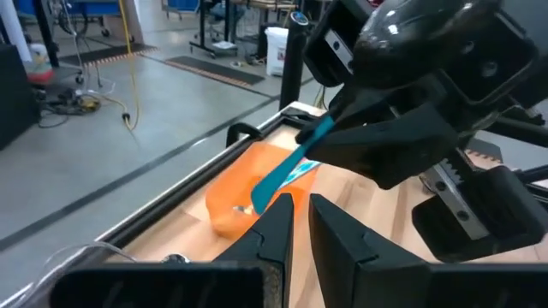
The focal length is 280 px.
The orange bin at (x=229, y=191) is located 345 mm from the end effector's fingertips.
